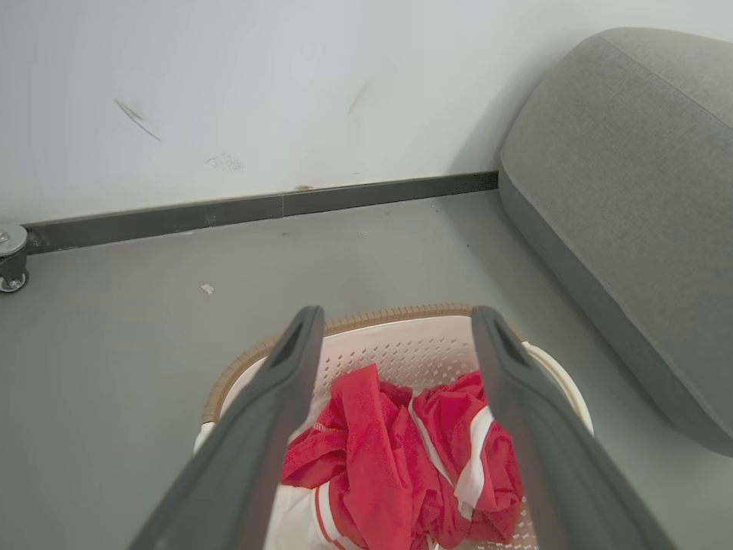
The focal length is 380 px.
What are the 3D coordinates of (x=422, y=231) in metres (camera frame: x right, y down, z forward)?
(0.102, -0.078, 0.660)

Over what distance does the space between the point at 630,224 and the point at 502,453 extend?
31.7 cm

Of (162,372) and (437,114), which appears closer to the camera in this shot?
(162,372)

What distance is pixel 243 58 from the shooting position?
0.412 meters

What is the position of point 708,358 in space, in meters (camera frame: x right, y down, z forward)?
(0.385, 0.096, 0.374)

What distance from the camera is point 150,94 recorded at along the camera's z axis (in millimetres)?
409

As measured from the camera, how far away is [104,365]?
44.2 centimetres

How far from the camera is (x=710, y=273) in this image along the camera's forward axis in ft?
1.168

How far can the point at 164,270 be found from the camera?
1.733 feet

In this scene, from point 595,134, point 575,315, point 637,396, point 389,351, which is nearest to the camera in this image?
point 389,351

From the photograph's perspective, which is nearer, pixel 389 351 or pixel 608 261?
pixel 389 351

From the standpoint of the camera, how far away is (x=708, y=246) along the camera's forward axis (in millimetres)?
353

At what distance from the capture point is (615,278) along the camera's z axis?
0.461m

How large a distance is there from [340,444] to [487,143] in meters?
0.562

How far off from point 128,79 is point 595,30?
634mm

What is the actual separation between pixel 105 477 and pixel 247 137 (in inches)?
15.80

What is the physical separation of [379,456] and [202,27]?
0.434 meters

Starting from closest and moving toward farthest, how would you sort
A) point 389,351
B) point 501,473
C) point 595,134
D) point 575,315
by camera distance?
point 501,473, point 389,351, point 595,134, point 575,315

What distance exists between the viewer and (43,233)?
492 mm

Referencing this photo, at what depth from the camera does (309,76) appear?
45.1 centimetres

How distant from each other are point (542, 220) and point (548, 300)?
141 mm

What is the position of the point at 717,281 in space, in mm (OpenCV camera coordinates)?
(373, 8, 351)

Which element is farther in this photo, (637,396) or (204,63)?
(637,396)
